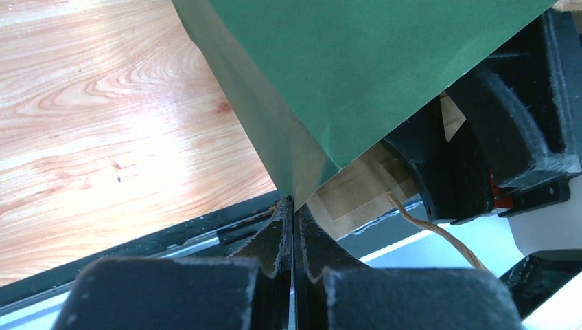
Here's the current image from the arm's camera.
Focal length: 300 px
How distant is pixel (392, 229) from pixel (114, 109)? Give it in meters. 0.40
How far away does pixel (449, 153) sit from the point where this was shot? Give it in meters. 0.18
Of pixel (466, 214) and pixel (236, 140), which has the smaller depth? pixel (466, 214)
